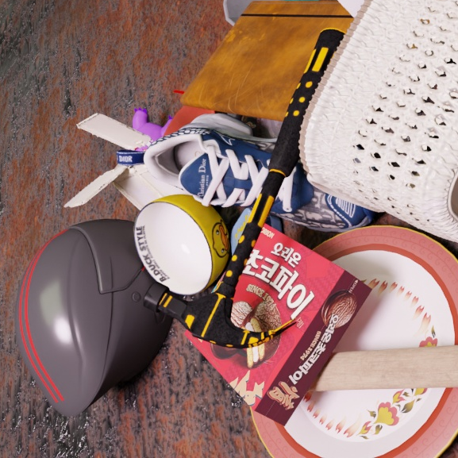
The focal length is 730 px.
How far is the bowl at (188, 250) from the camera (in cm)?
84.9
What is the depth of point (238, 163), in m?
0.670
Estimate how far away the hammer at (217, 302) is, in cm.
64.5
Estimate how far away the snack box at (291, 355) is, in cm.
65.4
